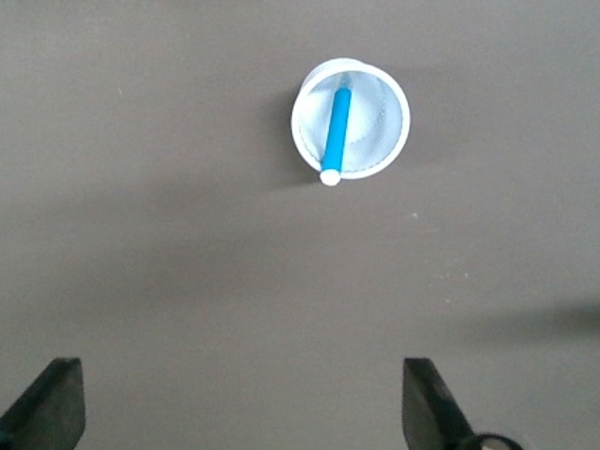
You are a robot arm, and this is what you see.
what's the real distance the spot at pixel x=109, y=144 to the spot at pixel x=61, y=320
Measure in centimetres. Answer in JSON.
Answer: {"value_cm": 20.8}
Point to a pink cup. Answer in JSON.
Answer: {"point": null}
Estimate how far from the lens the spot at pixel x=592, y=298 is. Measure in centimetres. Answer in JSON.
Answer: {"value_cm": 58.8}
